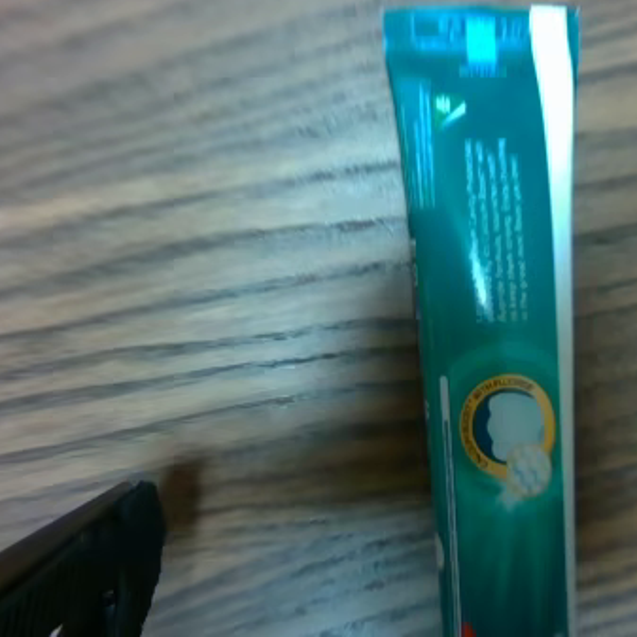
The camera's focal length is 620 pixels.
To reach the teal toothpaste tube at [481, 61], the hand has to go right.
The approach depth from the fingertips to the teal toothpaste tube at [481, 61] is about 3.7 centimetres.
